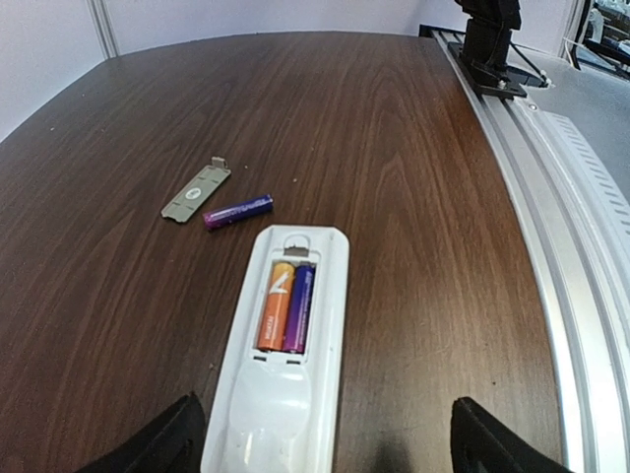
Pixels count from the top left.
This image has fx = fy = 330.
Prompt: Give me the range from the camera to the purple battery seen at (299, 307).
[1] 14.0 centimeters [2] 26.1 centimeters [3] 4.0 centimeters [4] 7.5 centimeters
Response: [1]

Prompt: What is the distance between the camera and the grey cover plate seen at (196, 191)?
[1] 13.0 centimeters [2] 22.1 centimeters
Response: [2]

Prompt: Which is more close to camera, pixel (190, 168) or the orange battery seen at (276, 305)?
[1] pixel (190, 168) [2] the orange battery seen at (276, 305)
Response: [2]

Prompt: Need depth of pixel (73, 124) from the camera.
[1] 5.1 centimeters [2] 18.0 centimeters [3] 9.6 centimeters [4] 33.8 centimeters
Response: [4]

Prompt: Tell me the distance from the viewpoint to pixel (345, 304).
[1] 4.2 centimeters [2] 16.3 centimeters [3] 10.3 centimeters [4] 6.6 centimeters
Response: [2]

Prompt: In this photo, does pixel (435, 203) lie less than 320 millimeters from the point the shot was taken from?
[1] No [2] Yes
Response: [2]

